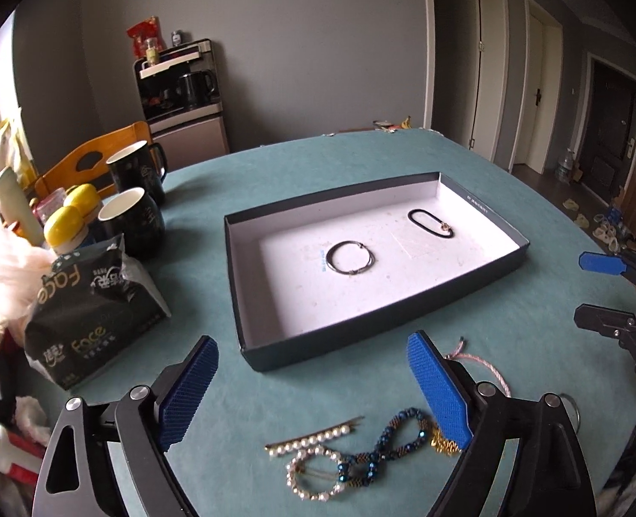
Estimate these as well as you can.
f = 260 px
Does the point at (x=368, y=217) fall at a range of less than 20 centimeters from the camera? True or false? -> False
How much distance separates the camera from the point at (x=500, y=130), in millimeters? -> About 1741 millimeters
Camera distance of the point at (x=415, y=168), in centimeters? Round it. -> About 43 centimeters
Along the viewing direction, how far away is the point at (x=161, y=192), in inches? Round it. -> About 16 inches
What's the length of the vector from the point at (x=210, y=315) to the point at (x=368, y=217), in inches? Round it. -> About 8 inches
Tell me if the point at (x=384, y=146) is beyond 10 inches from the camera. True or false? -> True
